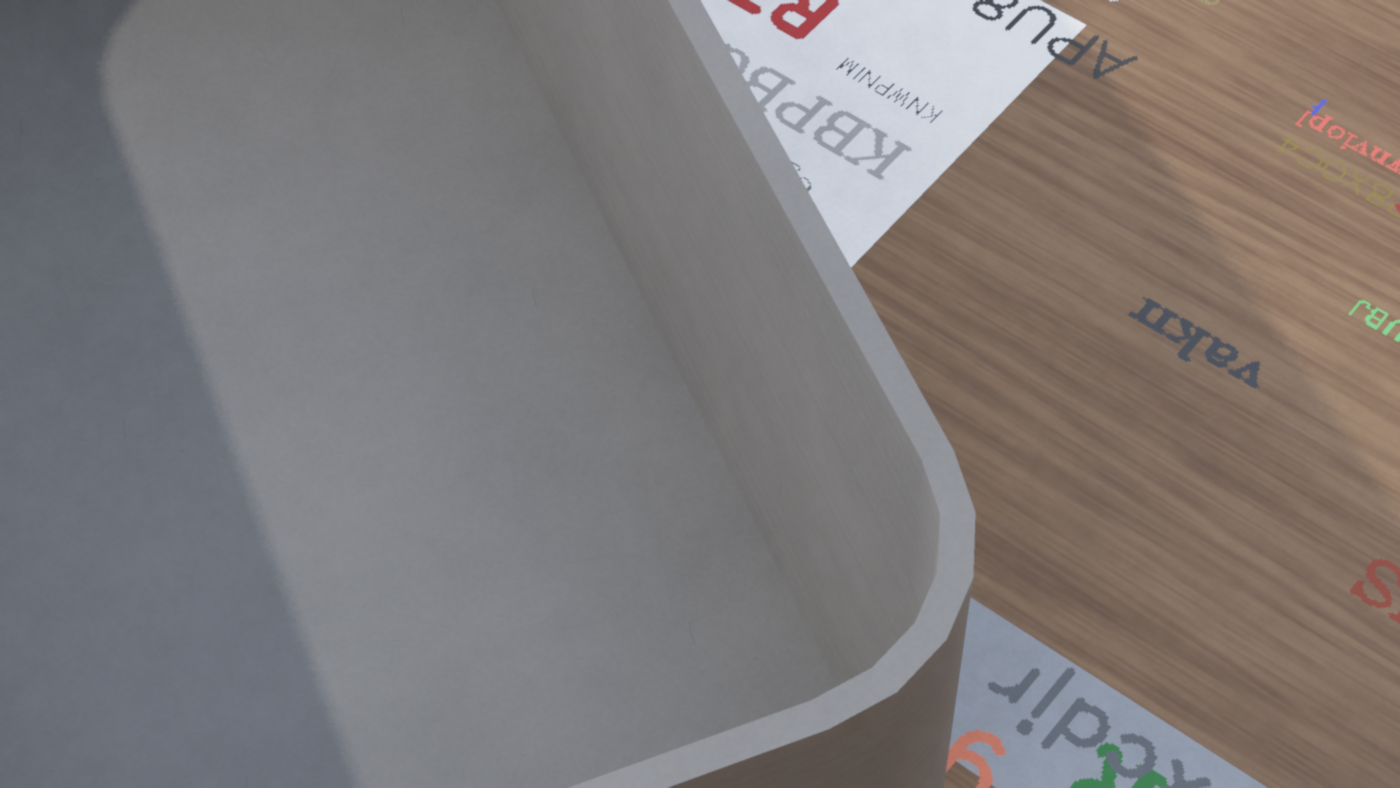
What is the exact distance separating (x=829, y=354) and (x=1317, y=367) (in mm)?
129

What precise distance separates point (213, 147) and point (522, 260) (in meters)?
0.062

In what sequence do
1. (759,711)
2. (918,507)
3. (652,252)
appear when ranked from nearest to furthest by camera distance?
(918,507) < (759,711) < (652,252)

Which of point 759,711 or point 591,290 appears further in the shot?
point 591,290

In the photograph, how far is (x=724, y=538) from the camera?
43.3 cm

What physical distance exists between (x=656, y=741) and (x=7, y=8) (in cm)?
19.8

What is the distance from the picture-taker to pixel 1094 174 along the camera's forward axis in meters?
0.482

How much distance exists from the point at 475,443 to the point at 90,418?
0.212ft

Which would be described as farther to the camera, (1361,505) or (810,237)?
(1361,505)

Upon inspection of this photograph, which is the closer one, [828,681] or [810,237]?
[810,237]

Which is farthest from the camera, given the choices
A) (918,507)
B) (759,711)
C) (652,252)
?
(652,252)

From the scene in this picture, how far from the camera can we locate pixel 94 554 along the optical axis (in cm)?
43.2

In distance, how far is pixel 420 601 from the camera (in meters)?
0.426

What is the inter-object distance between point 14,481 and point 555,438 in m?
0.089

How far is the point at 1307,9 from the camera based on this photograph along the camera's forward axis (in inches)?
19.90

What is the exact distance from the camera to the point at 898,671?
0.318 metres

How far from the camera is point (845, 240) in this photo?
1.553ft

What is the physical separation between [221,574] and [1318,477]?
7.05 inches

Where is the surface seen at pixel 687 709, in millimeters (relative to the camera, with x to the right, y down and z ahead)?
(-2, 49, 415)

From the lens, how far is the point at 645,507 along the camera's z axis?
17.19 inches

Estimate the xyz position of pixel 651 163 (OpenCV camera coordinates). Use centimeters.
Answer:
(-0.8, -3.6, 42.5)

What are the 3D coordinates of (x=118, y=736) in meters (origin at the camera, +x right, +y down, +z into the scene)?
(-0.089, 0.052, 0.412)

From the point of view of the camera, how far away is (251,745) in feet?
1.350
